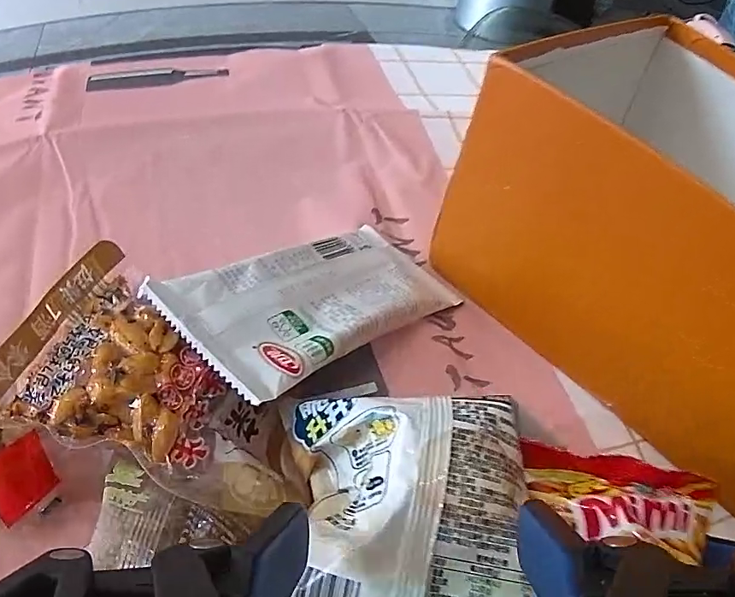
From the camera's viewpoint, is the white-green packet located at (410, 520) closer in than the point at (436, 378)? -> Yep.
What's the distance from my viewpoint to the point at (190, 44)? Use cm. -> About 133.3 cm.
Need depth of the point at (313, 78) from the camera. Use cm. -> It's 43.3 cm away.
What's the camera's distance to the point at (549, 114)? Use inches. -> Looks like 9.0 in.
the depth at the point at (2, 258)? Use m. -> The depth is 0.280 m.
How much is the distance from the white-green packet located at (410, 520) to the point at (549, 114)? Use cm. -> ~15.6 cm
